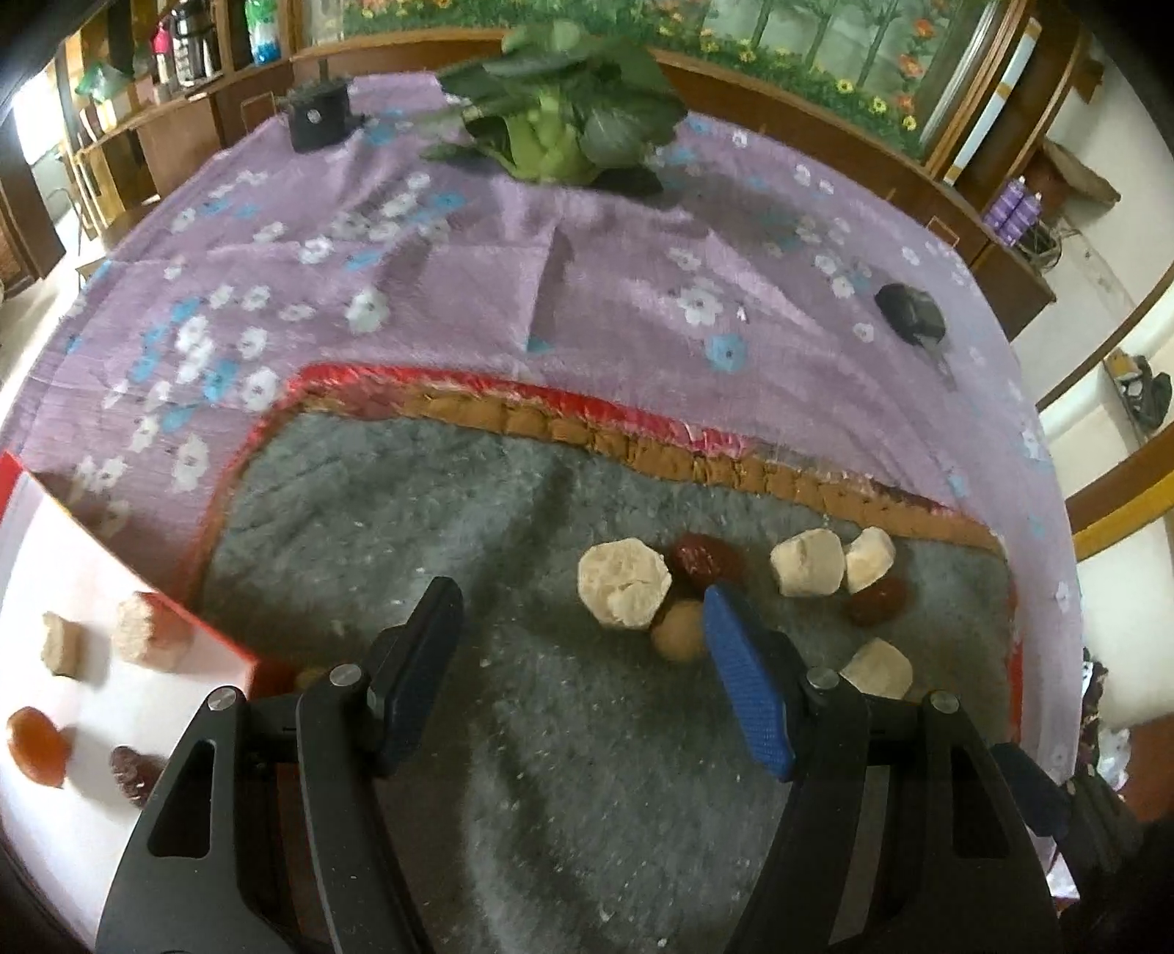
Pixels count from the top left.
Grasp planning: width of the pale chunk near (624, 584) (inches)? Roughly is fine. 1 inch.
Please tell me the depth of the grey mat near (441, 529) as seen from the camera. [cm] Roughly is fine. 14 centimeters.
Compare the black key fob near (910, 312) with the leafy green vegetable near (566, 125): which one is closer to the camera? The leafy green vegetable.
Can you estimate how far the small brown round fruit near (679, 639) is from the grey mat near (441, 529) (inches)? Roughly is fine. 3 inches.
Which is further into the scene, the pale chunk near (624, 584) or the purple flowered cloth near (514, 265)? The purple flowered cloth.
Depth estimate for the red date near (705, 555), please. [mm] 139 millimeters.
